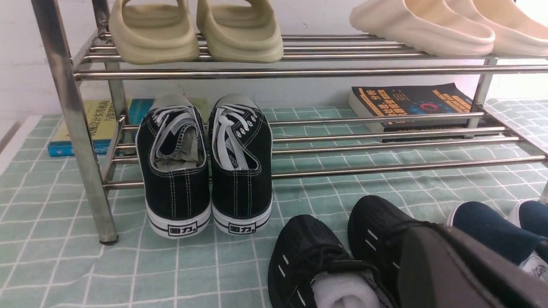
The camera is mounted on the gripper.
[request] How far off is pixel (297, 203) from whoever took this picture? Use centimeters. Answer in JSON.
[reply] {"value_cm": 63.7}
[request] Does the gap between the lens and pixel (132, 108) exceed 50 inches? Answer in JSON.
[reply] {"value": false}
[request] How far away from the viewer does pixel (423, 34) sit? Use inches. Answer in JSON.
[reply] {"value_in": 21.1}
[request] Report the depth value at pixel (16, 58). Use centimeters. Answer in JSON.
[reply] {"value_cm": 84.9}
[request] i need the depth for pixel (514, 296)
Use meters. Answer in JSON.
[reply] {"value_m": 0.085}
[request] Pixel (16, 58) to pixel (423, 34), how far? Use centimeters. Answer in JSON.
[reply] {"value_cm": 80.0}
